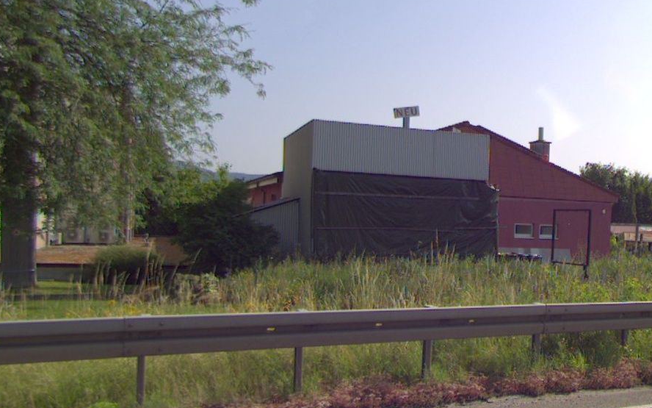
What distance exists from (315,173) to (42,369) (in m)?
16.6

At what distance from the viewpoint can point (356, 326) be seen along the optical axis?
256 inches

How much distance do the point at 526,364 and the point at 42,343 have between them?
4476mm

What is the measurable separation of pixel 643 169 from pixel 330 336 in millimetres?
66903

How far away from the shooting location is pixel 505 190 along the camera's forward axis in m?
31.2

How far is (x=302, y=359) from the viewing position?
7213mm

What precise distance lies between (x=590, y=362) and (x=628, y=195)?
53.9 m

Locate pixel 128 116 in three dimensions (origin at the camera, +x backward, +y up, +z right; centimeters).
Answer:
(-2208, 235, -545)

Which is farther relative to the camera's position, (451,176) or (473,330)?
(451,176)

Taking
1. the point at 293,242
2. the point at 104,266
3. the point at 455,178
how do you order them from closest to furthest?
1. the point at 293,242
2. the point at 455,178
3. the point at 104,266

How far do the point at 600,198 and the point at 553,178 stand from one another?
105 inches

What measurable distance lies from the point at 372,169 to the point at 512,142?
10.2 metres

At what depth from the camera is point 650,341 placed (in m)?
8.20

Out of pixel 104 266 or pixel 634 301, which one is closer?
pixel 634 301

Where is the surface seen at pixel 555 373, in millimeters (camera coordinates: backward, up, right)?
(-7156, -1682, 2363)

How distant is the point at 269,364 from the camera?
7.09 metres

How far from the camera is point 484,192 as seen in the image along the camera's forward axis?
24.3 metres

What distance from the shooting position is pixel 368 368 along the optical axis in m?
7.27

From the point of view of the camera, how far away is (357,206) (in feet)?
77.0

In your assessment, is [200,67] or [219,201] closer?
[200,67]

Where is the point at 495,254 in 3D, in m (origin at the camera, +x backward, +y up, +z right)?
(-24.85, -1.71, 5.96)

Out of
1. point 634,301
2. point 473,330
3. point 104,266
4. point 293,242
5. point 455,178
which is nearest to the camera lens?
point 473,330

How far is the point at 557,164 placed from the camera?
31614 mm
